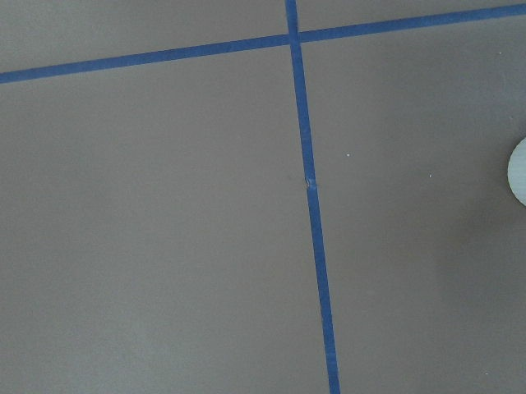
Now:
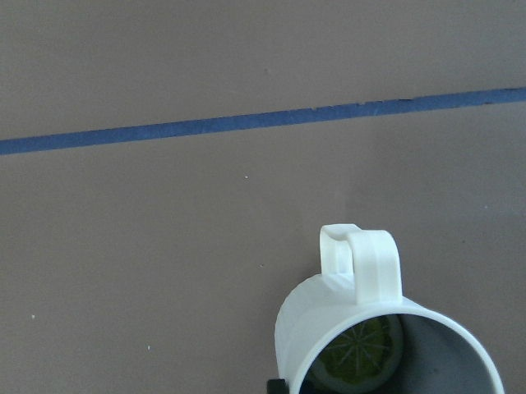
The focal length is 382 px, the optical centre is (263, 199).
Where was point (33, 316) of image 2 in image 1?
[346, 156]
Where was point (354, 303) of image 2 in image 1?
out of view
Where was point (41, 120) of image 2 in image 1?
[349, 13]
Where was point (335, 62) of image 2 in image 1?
out of view
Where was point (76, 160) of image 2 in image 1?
[375, 43]
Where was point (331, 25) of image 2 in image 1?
out of view
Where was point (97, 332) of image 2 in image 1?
[392, 166]
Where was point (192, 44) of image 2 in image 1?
out of view
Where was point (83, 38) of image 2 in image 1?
out of view
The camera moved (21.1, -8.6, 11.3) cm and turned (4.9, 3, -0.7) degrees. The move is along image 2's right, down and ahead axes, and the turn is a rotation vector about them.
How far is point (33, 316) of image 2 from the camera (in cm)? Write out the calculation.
Same point in image 1: (346, 156)
Lens distortion: small
Without the rotation = (346, 156) rotated by (-4.9, -3, 0.7) degrees = (325, 190)
Disparity in x = 325 - 33 = 292 px
Pixels from centre = 325 - 263 = 62 px
Depth = (focal length * move right - pixels from centre * move ahead) / disparity = (382 * 21.1 - 62 * 11.3) / 292 = (8060.2 - 700.6) / 292 = 7359.6 / 292 = 25.2 cm
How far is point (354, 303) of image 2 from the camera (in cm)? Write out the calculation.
Same point in image 1: out of view, so can't triangulate
Depth by eye: about 16.0 cm
